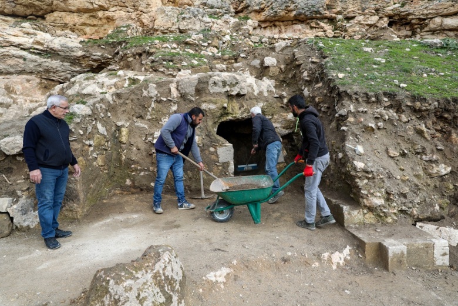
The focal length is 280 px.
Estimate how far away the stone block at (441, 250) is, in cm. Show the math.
Endpoints: (439, 238), (442, 266)
Actual size ≈ 34.4 cm
Size in the image = √((442 − 439)² + (266 − 238)²) = 28 px
Distance from the camera = focal length × actual size / size in the image = 280 × 34.4 / 28 = 344.0 cm
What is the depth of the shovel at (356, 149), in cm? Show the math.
Endpoints: (346, 144), (361, 155)
Actual size ≈ 27.8 cm
Size in the image = √((361 − 346)² + (155 − 144)²) = 19 px
Distance from the camera = focal length × actual size / size in the image = 280 × 27.8 / 19 = 409.7 cm
